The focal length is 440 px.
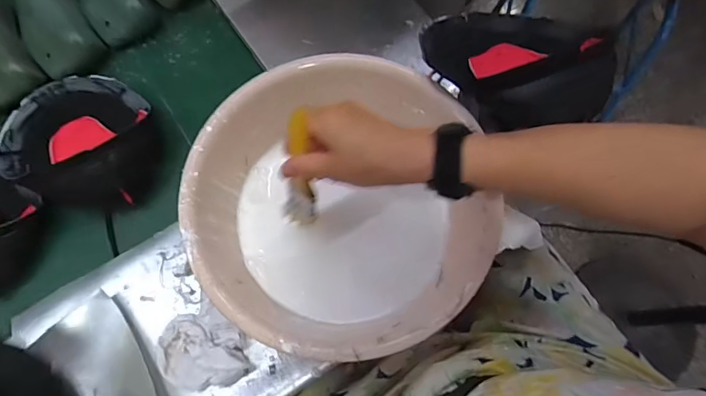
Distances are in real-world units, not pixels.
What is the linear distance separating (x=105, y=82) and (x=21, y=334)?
347mm

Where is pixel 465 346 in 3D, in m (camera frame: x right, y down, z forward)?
(0.122, 0.161, 0.483)

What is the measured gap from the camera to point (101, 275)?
53.5 centimetres

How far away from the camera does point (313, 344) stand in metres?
0.389

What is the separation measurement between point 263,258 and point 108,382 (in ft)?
0.693

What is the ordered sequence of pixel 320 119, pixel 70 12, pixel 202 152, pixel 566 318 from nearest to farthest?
1. pixel 320 119
2. pixel 202 152
3. pixel 566 318
4. pixel 70 12

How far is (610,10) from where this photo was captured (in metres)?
1.365

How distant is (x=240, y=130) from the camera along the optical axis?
484 mm

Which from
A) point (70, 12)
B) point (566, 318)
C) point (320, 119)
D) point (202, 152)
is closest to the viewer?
point (320, 119)

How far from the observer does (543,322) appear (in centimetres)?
50.6

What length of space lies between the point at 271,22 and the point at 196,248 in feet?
1.803

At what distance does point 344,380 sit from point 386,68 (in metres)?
0.377

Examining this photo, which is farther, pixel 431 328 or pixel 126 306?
pixel 126 306

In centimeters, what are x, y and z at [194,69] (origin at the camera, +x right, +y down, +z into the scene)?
(-23.8, -19.3, 64.9)

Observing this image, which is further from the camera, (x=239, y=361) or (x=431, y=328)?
(x=239, y=361)

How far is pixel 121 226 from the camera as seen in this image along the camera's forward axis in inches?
23.07

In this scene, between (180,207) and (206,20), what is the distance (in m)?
0.385

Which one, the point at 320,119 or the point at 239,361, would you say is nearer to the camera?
the point at 320,119

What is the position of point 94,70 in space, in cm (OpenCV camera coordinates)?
(-39.1, -19.3, 65.3)

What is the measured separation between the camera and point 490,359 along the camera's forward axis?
415 millimetres

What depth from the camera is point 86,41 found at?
2.061 ft

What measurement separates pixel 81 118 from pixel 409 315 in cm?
52.4

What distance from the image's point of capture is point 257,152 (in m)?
0.528
